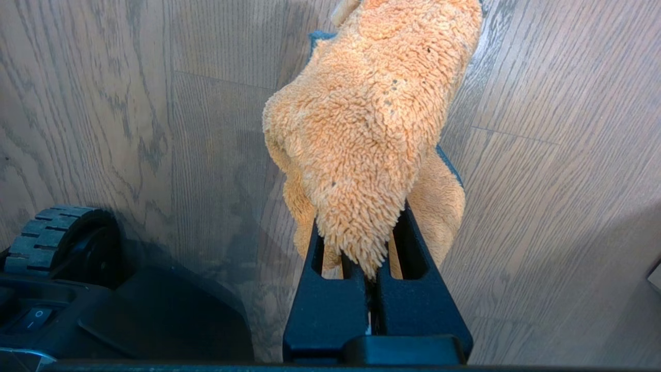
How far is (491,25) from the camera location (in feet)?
1.172

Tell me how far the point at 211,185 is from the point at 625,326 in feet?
2.369

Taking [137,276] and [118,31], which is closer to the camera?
[118,31]

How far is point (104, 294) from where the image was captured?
34.6 centimetres

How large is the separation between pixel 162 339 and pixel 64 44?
36.7 centimetres

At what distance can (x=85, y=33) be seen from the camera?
388 millimetres

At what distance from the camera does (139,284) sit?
473 mm

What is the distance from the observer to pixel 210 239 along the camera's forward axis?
0.522 m

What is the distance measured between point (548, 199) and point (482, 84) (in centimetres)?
19.8

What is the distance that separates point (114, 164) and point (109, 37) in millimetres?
171

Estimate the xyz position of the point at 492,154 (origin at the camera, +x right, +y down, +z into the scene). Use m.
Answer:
(0.208, -0.044, 0.429)

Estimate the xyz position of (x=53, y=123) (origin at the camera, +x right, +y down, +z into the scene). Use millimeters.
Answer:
(-373, -88, 440)

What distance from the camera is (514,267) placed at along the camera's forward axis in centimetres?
51.6

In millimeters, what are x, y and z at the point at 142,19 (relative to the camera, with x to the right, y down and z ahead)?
(-218, -195, 379)

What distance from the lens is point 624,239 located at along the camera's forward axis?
485 millimetres

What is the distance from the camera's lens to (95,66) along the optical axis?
40.5 cm

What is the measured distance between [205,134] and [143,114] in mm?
83

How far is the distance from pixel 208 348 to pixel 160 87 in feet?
1.161

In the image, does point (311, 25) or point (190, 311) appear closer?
point (311, 25)

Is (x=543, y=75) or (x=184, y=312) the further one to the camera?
(x=184, y=312)

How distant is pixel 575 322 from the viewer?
0.560 metres
